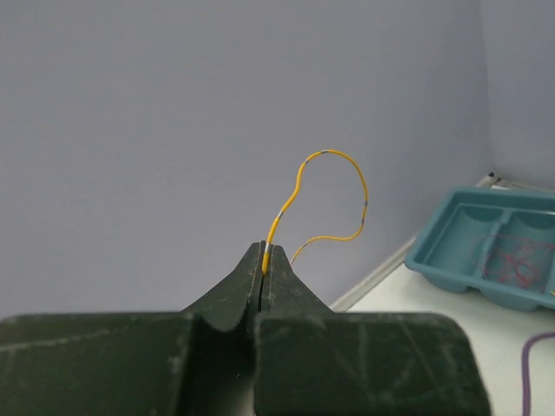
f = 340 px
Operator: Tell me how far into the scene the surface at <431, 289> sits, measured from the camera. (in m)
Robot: approximately 0.775 meters
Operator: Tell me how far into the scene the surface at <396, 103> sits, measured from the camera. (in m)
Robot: approximately 0.745 meters
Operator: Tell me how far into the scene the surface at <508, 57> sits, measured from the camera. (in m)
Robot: approximately 0.793 meters
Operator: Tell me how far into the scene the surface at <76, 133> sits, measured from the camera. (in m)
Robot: approximately 0.465 meters
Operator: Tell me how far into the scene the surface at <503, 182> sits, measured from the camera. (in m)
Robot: approximately 0.972 meters
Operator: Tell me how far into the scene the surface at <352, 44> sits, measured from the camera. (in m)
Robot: approximately 0.641 meters
